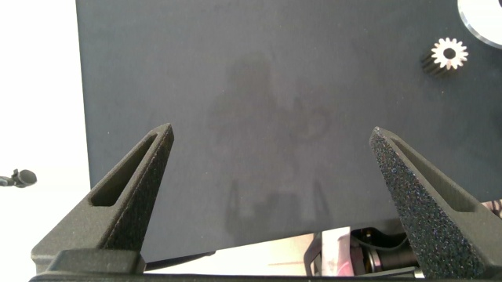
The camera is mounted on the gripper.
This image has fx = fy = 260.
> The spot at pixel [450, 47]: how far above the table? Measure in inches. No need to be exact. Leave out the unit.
1
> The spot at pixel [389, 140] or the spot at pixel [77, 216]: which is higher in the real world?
spot at pixel [77, 216]
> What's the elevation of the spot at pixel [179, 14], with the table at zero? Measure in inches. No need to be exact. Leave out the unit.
0
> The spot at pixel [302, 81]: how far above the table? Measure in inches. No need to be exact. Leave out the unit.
0
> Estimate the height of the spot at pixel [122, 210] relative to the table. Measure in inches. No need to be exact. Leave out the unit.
11
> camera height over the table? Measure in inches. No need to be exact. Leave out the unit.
14
